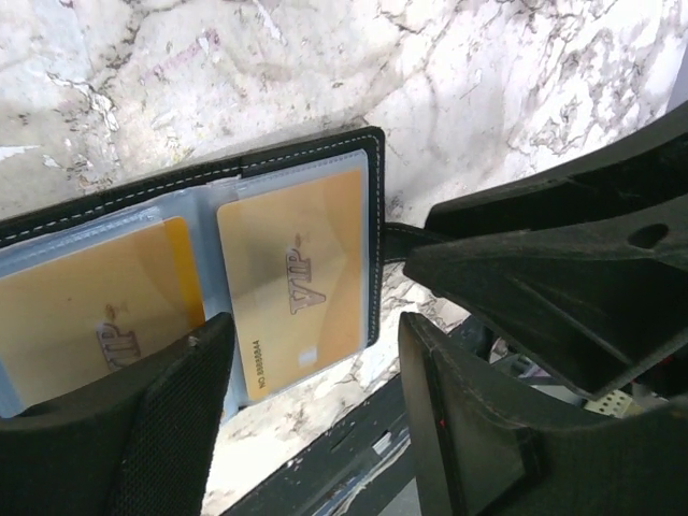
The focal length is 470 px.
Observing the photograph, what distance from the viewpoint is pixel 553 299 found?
0.153m

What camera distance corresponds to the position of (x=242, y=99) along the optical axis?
144 mm

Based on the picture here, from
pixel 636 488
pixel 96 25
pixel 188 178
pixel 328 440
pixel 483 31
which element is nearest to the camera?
pixel 636 488

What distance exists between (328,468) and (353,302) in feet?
0.402

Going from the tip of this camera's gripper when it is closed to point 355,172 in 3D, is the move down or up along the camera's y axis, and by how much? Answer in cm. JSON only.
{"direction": "up", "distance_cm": 5.2}

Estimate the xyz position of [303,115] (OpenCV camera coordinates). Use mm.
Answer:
(-14, -50, 163)

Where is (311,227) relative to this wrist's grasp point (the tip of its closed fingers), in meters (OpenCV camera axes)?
(-0.003, -0.031, 0.019)

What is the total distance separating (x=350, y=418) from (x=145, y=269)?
0.171m

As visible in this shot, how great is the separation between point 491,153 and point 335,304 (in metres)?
0.142

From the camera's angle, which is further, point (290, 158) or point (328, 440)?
point (328, 440)

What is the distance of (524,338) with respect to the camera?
166 mm

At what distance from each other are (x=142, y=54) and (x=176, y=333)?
80mm

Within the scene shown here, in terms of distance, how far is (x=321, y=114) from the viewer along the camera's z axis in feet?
0.554

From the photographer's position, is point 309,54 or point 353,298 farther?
point 353,298

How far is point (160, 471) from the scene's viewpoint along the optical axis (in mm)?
83

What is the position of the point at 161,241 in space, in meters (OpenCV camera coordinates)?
(-0.052, -0.005, 0.131)

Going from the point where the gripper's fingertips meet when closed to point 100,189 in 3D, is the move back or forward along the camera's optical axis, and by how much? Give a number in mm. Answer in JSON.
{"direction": "back", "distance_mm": 26}

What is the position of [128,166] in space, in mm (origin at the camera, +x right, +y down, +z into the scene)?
(-59, -25, 126)

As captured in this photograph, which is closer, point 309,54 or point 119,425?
point 119,425

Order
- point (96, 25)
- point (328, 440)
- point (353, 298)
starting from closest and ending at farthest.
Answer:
point (96, 25), point (353, 298), point (328, 440)

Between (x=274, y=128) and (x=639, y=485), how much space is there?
0.142 metres

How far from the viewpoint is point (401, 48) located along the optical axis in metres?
0.186

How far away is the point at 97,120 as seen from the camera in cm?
11.7

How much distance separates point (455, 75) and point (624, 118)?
0.291 meters

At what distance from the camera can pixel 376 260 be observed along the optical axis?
199 millimetres

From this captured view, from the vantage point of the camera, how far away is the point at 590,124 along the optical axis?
368 millimetres

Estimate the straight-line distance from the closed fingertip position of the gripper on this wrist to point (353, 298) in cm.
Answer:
5.1
